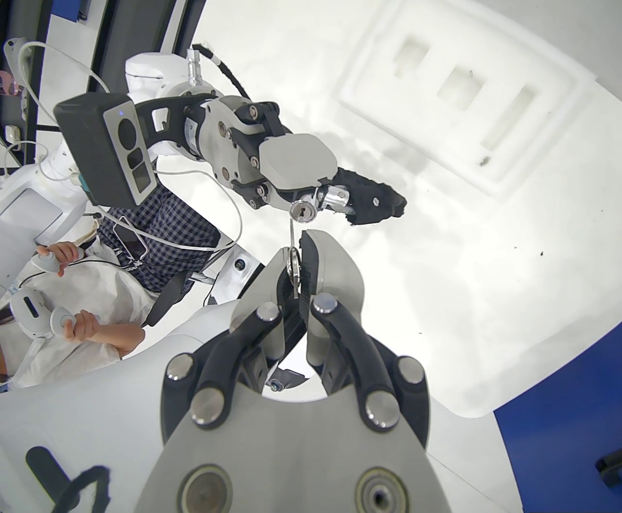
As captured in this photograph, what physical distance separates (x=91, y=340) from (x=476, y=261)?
102.6 centimetres

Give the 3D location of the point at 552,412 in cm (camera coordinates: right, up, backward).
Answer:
(45.2, -30.7, -38.0)

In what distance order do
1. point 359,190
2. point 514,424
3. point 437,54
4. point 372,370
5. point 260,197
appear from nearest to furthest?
point 372,370, point 359,190, point 260,197, point 437,54, point 514,424

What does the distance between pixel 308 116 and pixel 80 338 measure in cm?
85.7

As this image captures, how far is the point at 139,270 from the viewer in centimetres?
79.6

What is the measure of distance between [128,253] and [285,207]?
2.798ft

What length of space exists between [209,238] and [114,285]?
363 millimetres

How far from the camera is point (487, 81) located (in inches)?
12.50

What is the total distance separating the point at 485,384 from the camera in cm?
45.1

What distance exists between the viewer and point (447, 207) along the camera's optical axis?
40.4 cm

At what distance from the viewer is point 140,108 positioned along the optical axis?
7.23 inches

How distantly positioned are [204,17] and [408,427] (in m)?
0.737

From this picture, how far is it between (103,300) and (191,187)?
1.675ft

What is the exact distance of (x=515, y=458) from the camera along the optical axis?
1.283 ft

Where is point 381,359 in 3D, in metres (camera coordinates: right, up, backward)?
(0.022, -0.034, -0.069)

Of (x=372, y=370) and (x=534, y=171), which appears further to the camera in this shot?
(x=534, y=171)

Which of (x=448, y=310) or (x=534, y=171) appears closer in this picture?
(x=534, y=171)

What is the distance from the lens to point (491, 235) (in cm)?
38.9

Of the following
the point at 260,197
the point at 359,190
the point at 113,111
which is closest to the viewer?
the point at 113,111

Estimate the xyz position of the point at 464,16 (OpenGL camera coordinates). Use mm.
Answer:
(225, 332, -303)

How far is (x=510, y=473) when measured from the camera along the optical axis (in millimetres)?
1072

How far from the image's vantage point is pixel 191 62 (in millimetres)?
215

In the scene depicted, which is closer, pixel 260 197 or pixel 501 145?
pixel 260 197
